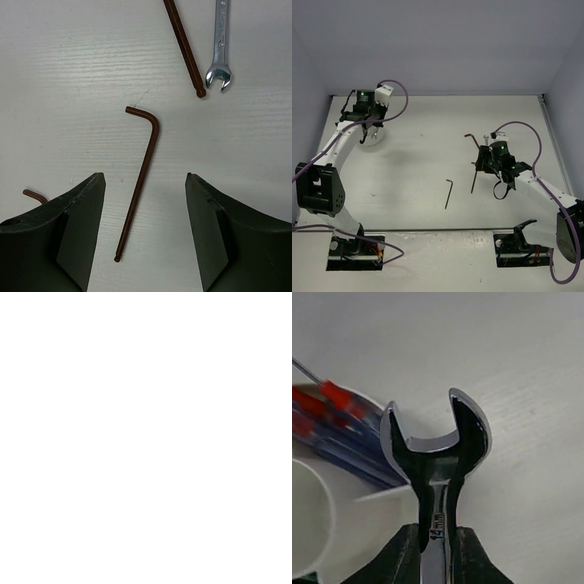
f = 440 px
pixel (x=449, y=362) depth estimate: 0.324 meters.
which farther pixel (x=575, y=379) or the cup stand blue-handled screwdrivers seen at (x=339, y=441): Pixel (x=575, y=379).
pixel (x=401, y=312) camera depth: 0.338 meters.
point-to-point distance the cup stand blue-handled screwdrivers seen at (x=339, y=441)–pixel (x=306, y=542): 0.056 meters.
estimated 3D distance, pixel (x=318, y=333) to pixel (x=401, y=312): 0.069 meters.
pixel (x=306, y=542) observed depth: 0.230 meters.
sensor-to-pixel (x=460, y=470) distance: 0.122 meters.
